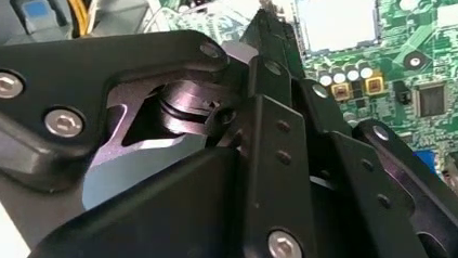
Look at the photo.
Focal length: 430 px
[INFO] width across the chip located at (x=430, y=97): 1.7 cm
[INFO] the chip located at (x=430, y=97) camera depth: 24.7 cm
